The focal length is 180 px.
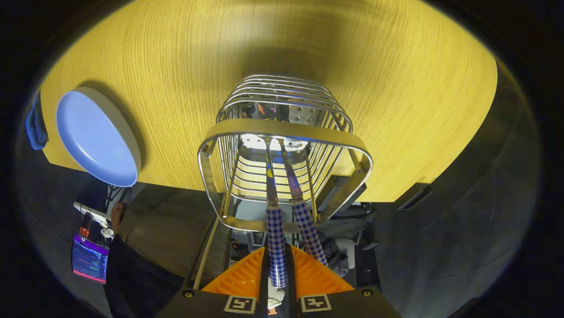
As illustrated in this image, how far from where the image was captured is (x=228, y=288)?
0.070 metres

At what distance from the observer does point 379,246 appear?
0.894 m

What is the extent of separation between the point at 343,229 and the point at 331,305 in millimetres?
1151

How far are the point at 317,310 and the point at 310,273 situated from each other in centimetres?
4.2

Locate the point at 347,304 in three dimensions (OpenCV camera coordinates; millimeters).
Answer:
(29, 70, 47)

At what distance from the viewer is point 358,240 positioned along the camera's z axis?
3.418ft

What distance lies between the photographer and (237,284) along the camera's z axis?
0.244 feet

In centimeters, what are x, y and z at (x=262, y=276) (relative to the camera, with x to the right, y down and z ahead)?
(-1.2, 8.1, 8.6)

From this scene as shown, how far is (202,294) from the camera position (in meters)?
0.054

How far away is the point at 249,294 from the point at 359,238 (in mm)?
1254

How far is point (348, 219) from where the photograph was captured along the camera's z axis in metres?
0.994

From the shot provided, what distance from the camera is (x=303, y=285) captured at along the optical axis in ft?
0.246

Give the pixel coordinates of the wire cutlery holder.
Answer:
(283,149)

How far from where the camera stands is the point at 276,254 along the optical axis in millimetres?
107

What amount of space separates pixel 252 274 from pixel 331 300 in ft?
0.183
